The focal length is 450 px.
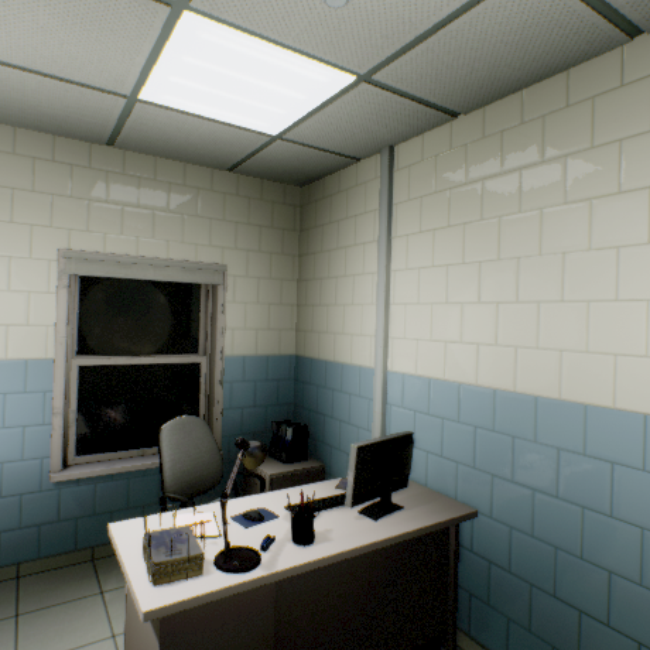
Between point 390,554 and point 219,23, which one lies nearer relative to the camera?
point 219,23

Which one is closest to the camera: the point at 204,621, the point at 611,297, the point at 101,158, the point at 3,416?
the point at 204,621

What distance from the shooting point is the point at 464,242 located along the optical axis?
286cm

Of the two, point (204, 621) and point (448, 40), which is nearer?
point (204, 621)

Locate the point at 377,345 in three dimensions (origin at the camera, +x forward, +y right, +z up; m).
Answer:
(3.45, 0.39, -0.15)

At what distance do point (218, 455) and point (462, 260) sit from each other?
2.26m

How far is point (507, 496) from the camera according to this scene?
2.60m

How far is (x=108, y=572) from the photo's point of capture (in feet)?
11.2

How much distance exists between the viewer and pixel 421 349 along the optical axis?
3.15 metres

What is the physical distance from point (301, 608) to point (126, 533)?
93 cm

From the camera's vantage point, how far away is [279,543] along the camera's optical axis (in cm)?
222

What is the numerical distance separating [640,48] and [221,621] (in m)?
3.11

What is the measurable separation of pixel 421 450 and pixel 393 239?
1.53 meters

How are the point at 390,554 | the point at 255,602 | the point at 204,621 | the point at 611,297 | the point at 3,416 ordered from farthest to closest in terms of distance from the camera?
1. the point at 3,416
2. the point at 390,554
3. the point at 611,297
4. the point at 255,602
5. the point at 204,621

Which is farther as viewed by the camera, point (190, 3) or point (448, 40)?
point (448, 40)

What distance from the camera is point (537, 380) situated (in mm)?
2459

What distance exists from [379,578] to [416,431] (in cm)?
101

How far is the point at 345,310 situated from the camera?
3883 mm

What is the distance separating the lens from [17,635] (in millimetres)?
2721

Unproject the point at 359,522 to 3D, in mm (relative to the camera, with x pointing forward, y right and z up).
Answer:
(2496, 183, -1068)

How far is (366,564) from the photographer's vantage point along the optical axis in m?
2.39

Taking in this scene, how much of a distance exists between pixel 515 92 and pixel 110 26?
2139mm

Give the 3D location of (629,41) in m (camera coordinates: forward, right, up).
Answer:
(2.10, 1.40, 1.31)
